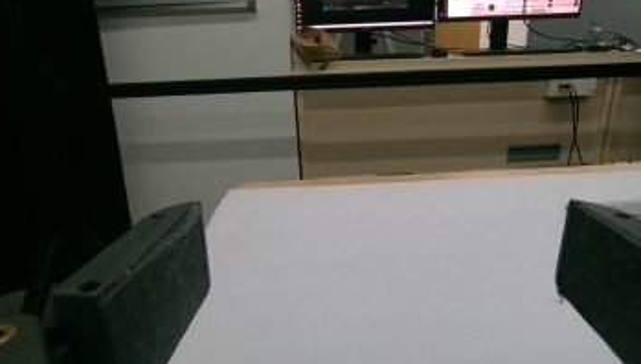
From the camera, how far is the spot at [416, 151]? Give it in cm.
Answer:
about 143.1 centimetres
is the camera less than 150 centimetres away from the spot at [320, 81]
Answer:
yep
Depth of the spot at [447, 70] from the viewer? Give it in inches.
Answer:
about 38.5 inches
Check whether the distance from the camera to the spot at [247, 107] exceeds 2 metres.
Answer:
nope
